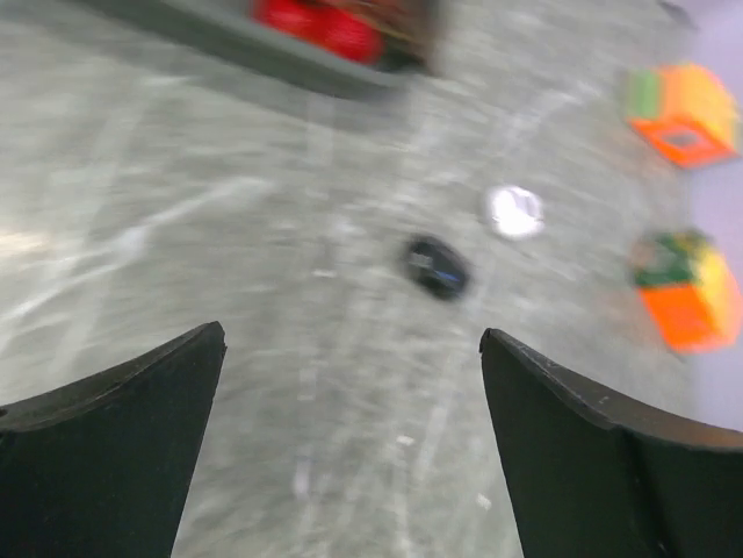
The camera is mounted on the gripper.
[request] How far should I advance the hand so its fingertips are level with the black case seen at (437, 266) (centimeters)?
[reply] 14.8 cm
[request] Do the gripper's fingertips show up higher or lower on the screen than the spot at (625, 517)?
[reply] higher
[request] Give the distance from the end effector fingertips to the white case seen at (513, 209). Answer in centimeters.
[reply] 29.8 cm
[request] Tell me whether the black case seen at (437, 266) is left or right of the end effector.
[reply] right
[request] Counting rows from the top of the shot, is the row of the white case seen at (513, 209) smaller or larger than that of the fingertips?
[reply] smaller
